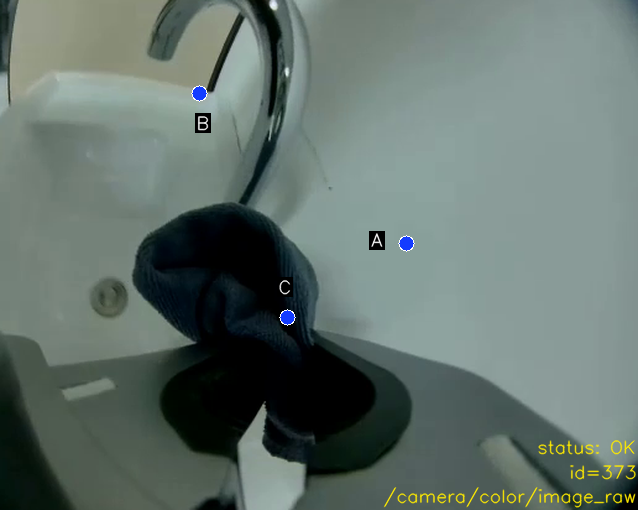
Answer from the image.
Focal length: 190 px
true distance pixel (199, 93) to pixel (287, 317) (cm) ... 58.5
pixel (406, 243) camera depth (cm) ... 11.0
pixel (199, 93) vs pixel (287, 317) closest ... pixel (287, 317)
